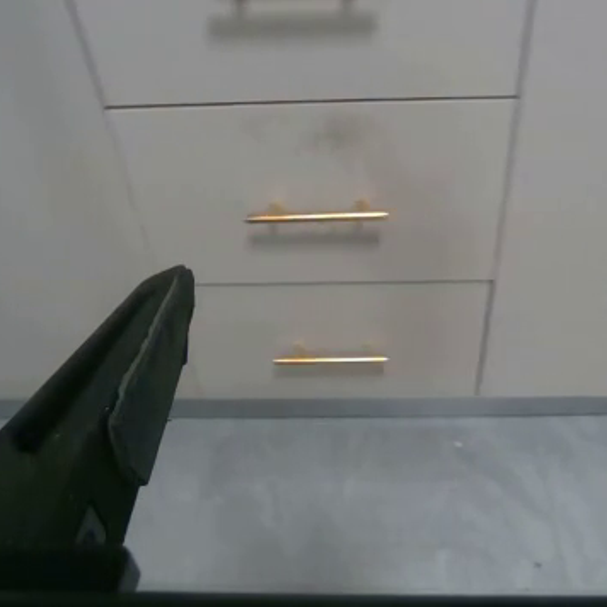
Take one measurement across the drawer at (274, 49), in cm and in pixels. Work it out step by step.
True size: about 40.9 cm
Opposite edges: (89, 49), (519, 49)
Apparent size = 519 - 89 = 430 px
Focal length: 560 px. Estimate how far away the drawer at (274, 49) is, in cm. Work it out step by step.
Depth = focal length * true size / apparent size = 560 * 40.9 / 430 = 53.3 cm
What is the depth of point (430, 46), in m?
0.528
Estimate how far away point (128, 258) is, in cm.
69.7
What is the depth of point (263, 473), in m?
0.804
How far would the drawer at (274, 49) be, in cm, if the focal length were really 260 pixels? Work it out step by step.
Depth = focal length * true size / apparent size = 260 * 40.9 / 430 = 24.7 cm
